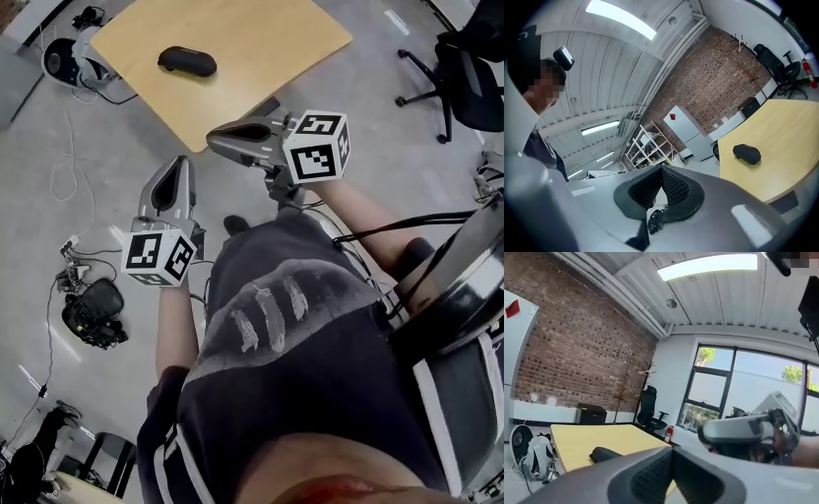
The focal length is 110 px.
Work out which of the case seen at (605, 454) and the point at (577, 359) is closer to the camera.
case seen at (605, 454)

depth of the point at (692, 429)
Report lengths in metres. Just the number.
2.33

Find the depth of the point at (749, 350). Report lengths in metres. Just the number.
2.12

Which object has the greater depth, the point at (730, 349) or the point at (624, 291)?
point at (730, 349)

What distance separates the point at (692, 377) from the camera? Report lengths in metres. Just the number.
2.65

